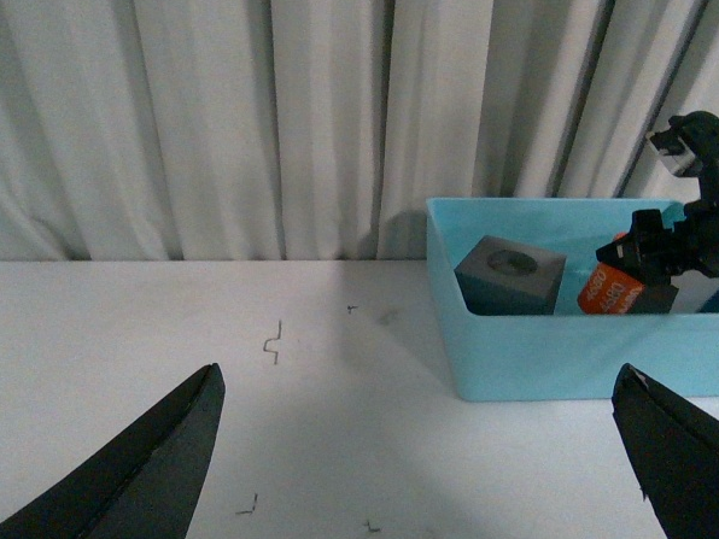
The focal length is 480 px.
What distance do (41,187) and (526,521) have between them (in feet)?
2.031

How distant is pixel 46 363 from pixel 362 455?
33.2 cm

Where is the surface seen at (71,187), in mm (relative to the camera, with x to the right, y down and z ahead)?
(-333, -95, 557)

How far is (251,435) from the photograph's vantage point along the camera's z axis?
1.332 feet

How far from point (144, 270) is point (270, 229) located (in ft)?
0.561

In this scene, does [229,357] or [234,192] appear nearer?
[229,357]

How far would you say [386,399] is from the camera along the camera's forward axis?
1.444ft

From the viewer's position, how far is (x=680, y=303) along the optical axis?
0.456m

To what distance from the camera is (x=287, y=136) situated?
0.535 meters

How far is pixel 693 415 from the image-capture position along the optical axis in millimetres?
81

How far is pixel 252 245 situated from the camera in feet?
2.071

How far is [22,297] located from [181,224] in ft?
0.656

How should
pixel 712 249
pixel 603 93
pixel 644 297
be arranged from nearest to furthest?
pixel 712 249
pixel 644 297
pixel 603 93

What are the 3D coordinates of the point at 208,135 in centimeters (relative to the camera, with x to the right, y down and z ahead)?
(-16.7, -14.7, 53.0)

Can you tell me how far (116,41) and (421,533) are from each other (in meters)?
0.522

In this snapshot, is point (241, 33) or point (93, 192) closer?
point (241, 33)

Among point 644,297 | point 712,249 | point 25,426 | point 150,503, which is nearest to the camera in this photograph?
point 150,503

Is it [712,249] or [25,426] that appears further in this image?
[25,426]

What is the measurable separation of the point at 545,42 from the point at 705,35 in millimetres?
163

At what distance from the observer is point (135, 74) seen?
0.500m

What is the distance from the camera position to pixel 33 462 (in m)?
0.384

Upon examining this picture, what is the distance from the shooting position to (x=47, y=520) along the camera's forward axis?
0.202 ft

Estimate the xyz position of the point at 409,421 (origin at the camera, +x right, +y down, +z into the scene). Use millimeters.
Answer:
(44, 133, 420)
